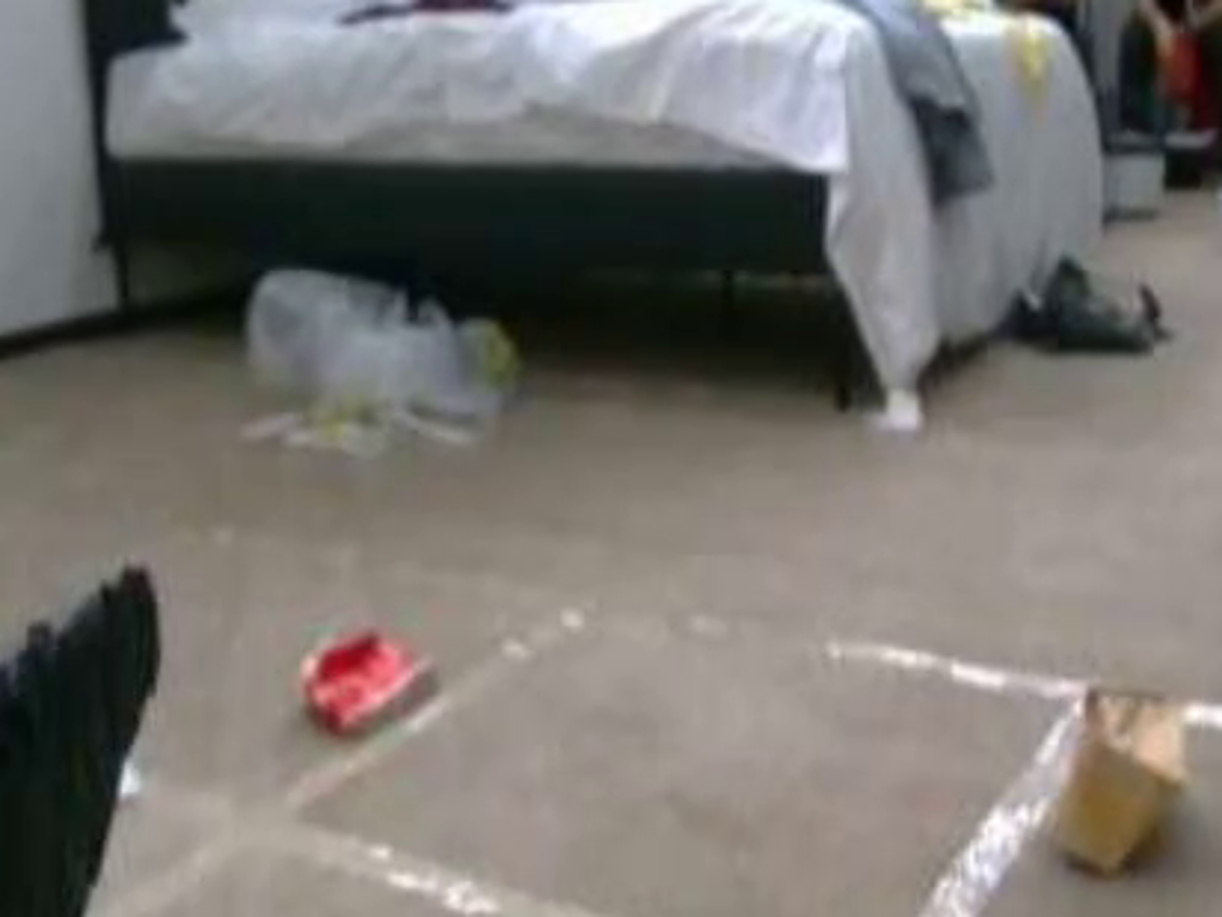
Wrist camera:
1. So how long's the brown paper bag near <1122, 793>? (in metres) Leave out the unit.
0.15
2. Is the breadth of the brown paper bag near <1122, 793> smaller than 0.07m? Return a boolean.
False
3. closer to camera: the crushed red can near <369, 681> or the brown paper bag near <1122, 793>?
brown paper bag
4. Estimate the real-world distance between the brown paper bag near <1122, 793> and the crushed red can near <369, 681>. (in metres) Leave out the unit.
0.76
